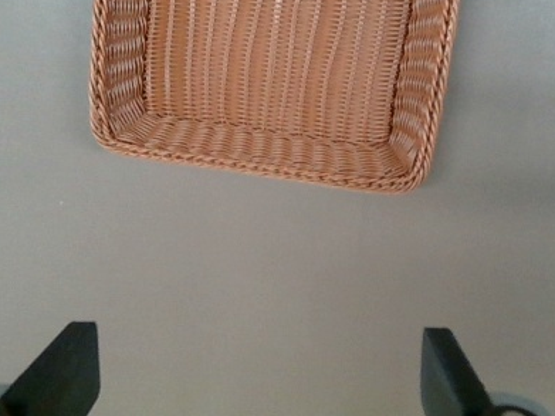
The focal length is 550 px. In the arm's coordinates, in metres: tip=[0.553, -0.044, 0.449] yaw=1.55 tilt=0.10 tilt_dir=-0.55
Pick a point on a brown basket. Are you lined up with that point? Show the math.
Brown basket: pixel (267, 44)
Where the gripper would land: (305, 138)
Gap right in the image ≈ -0.038 m
Gap up in the image ≈ 0.099 m
Image right, in the arm's axes = (cos(yaw), sin(yaw)) = (cos(1.55), sin(1.55)) = (0.021, 1.000)
Image up, in the arm's axes = (-sin(yaw), cos(yaw)) = (-1.000, 0.021)
Move = gap right * image right + gap up * image up = -0.038 * (0.021, 1.000) + 0.099 * (-1.000, 0.021) = (-0.100, -0.036) m
New position = tip + move = (0.553, -0.044) + (-0.100, -0.036) = (0.453, -0.080) m
Distance to move = sqrt((-0.100)^2 + (-0.036)^2) = 0.106 m
Lined up (within 0.02 m)? 0.106 >= 0.02, so no
